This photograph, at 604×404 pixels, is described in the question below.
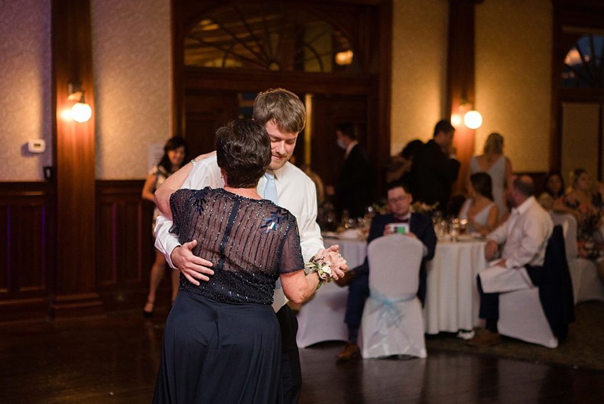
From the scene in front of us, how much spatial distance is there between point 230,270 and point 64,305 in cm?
486

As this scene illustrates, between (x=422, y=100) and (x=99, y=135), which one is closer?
(x=99, y=135)

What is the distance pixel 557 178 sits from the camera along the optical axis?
27.9 ft

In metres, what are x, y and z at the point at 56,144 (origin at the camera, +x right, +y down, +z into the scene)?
(-2.07, -0.49, 6.70)

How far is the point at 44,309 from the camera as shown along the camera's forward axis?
6.83m

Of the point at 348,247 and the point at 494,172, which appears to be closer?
the point at 348,247

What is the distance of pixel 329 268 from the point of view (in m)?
2.34

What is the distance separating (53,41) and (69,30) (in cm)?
16

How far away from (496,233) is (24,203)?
3.90 meters

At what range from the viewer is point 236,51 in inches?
306

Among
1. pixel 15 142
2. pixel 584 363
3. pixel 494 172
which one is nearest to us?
pixel 584 363

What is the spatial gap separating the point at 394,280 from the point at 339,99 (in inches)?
137

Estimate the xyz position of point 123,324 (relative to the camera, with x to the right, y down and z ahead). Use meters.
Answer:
(-1.48, 1.01, 6.56)

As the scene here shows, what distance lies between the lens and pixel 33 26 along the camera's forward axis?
22.2ft

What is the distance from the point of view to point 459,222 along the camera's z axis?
643 cm

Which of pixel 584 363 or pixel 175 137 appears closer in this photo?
pixel 584 363

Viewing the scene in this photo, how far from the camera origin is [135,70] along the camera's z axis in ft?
23.6

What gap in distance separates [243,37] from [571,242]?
367cm

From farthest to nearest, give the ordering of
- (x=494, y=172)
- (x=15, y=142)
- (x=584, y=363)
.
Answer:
(x=494, y=172)
(x=15, y=142)
(x=584, y=363)

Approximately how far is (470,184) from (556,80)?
3.65 m

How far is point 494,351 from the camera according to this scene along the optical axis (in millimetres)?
5610

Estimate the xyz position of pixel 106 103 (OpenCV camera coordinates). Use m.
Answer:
(-1.73, -0.88, 7.07)

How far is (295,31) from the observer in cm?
801
